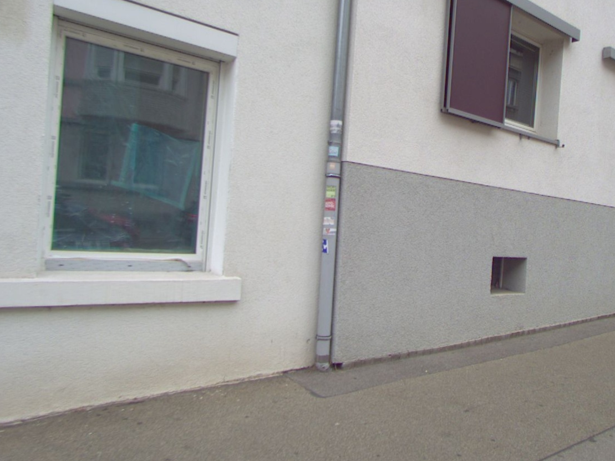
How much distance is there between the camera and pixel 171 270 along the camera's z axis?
13.3 ft

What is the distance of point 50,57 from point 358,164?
2.28m

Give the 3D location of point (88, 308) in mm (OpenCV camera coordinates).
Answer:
(-1364, 471, 3660)

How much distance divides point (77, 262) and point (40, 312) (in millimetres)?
390

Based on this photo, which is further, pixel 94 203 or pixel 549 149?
pixel 549 149

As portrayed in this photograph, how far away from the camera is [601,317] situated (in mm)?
6980

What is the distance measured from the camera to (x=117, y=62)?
12.6ft

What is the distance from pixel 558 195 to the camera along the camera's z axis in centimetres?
629

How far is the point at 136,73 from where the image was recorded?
12.8 feet

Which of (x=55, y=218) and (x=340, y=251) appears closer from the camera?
(x=55, y=218)

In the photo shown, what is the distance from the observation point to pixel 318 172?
180 inches

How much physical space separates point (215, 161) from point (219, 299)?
995 mm

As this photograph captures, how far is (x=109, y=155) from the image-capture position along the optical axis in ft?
12.8

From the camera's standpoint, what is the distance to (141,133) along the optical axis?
13.1 ft

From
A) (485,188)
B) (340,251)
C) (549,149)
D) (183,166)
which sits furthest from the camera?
(549,149)

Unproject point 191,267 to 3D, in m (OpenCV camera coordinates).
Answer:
(-0.84, 0.26, 4.17)

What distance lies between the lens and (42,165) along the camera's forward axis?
3483 mm

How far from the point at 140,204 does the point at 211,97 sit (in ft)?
2.99

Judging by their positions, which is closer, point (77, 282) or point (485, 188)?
point (77, 282)

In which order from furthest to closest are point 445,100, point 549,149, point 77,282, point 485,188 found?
point 549,149, point 485,188, point 445,100, point 77,282

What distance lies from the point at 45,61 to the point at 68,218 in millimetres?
940

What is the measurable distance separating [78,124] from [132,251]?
880mm

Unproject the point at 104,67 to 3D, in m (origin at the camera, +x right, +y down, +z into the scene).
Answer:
(-1.33, -1.04, 3.82)
